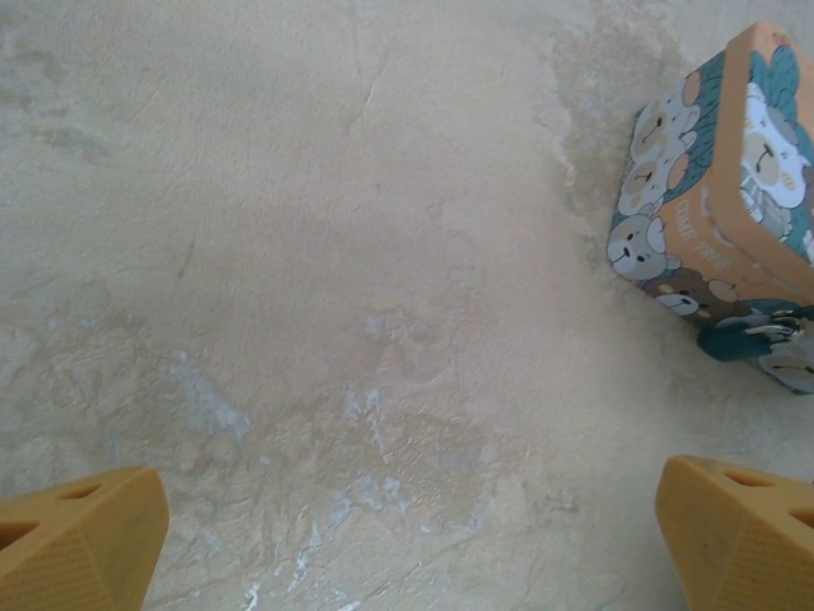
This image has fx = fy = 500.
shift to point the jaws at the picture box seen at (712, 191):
127 millimetres right; 23 millimetres up.
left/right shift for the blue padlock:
174 millimetres right.
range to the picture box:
209 millimetres.
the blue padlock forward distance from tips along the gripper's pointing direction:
154 millimetres.
